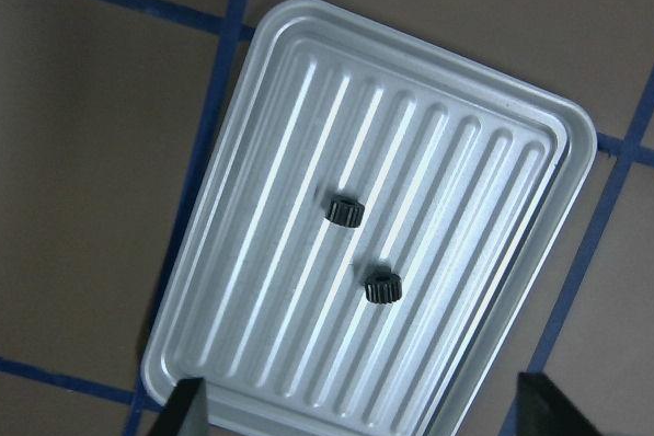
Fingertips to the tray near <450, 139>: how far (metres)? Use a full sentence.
Distance from the claw tips to the tray near <450, 139> is estimated at 0.173 m.
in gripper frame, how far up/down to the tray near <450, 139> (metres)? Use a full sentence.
The up/down offset of the tray near <450, 139> from the tool axis, in the end effector's frame, is 0.083 m up.
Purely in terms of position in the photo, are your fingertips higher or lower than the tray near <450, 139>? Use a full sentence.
The fingertips are lower in the photo.
